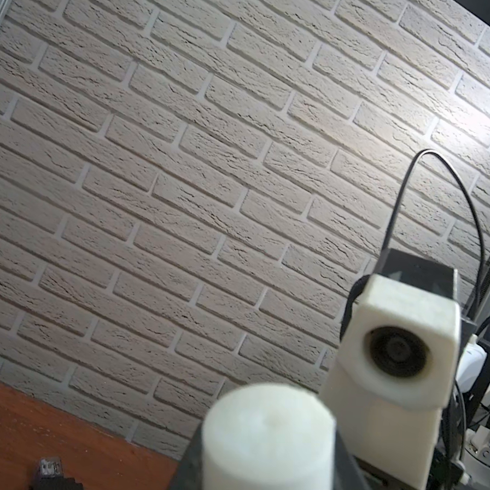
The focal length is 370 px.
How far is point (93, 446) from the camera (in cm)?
60.0
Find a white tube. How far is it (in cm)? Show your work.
Location: (270, 424)
Endpoints: (202, 461), (333, 462)
Size in the image = sqrt((333 - 202)^2 + (462 - 461)^2) = 131 px
Actual size ≈ 2.3 cm
Depth = focal length * actual size / size in the image = 370 * 2.3 / 131 = 6.5 cm
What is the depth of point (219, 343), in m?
0.71
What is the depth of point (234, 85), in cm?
65.9
